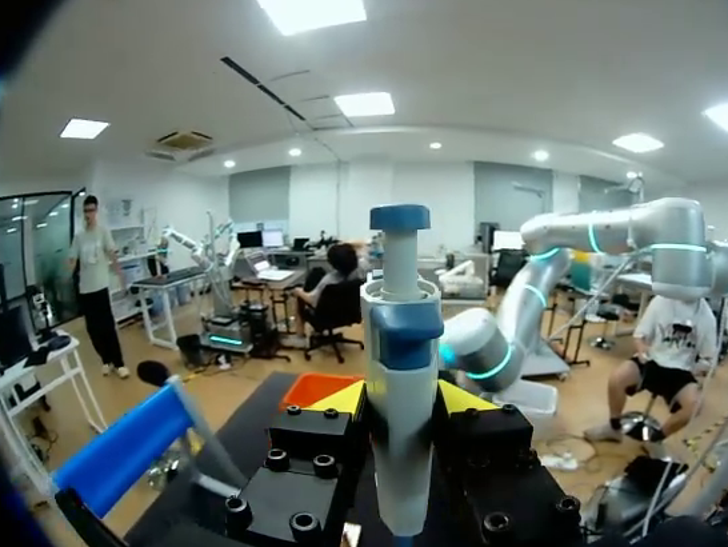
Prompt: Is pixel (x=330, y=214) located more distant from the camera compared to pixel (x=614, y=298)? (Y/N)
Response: Y.

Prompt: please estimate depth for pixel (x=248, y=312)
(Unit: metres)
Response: 2.78 metres.

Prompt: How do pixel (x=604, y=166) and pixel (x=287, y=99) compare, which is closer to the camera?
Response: Pixel (x=287, y=99).

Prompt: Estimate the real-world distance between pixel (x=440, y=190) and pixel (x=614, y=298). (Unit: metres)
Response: 3.65 metres.

